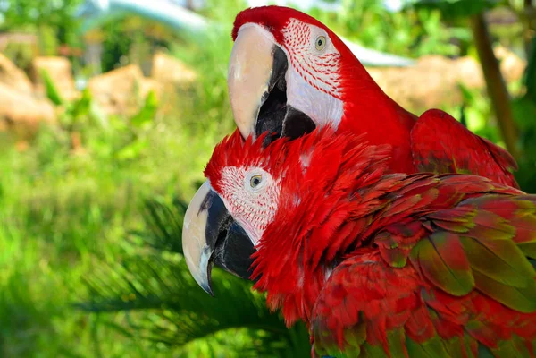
From the look of it, the red macaw at (340,98) is 60.8cm from the camera.
